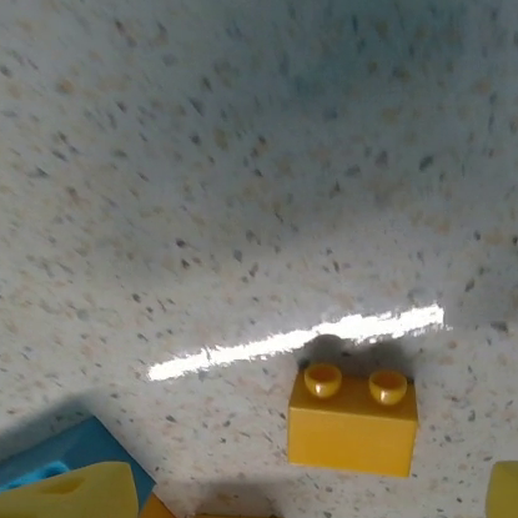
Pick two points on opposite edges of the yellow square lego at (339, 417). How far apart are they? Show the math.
Real size ≈ 3.1 cm
Edge pixels: (290, 412), (417, 427)
Size in the image = √((417 − 290)² + (427 − 412)²) = 128 px
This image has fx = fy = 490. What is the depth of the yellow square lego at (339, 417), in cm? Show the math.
Distance = focal length × real size ÷ size in the image = 490 × 3.1 ÷ 128 = 11.9 cm
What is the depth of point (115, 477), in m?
0.085
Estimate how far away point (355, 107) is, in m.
0.101
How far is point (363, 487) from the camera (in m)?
0.148
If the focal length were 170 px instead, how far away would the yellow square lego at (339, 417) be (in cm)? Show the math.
Distance = focal length × real size ÷ size in the image = 170 × 3.1 ÷ 128 = 4.1 cm
